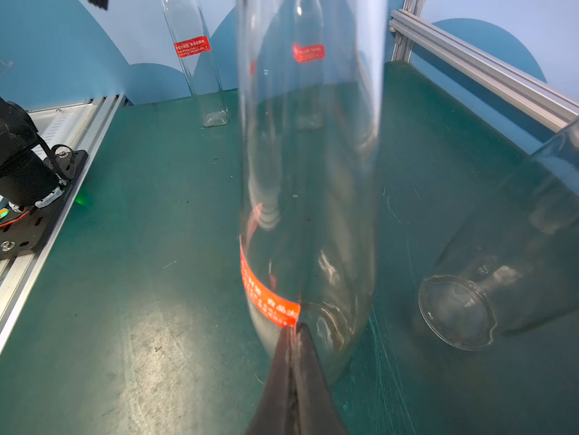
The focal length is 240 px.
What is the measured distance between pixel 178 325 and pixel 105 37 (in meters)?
0.600

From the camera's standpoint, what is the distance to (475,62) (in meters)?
0.416

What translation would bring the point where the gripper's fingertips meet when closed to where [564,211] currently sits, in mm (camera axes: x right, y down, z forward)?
(143, -48, 29)

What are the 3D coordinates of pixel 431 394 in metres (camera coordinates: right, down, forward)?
(0.126, 0.146, 0.224)

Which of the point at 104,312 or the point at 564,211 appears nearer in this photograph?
the point at 564,211

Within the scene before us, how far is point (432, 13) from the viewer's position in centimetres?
55.9

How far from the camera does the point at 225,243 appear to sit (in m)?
0.327

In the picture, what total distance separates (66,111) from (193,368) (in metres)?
0.651

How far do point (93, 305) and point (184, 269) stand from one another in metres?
0.104

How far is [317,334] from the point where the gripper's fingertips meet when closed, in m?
0.094

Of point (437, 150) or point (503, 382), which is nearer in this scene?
point (503, 382)

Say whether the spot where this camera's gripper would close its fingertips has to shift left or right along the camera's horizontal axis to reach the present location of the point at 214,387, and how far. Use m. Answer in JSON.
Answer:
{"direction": "left", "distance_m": 0.070}

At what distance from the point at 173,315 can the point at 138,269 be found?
0.272ft

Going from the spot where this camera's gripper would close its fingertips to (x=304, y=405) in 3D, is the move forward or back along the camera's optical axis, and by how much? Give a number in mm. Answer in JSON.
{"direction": "back", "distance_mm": 34}

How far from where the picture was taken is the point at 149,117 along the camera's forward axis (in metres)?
0.529

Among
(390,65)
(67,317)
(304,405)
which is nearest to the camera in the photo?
(304,405)

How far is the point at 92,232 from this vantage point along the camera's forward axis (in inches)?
13.74

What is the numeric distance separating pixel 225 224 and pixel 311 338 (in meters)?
0.278

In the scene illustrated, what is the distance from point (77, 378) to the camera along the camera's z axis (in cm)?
24.5

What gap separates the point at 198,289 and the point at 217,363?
0.080 m

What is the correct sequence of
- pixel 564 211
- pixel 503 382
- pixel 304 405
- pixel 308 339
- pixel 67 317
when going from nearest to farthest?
pixel 304 405 < pixel 308 339 < pixel 564 211 < pixel 503 382 < pixel 67 317

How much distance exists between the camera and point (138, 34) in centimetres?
51.5

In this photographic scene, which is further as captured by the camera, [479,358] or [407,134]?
[407,134]

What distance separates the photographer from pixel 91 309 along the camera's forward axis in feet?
0.931

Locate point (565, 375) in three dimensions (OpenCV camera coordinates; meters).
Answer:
(0.249, 0.133, 0.228)

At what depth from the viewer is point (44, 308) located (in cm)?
28.8

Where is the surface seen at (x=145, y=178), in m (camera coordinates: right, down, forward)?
(-0.245, -0.063, 0.412)
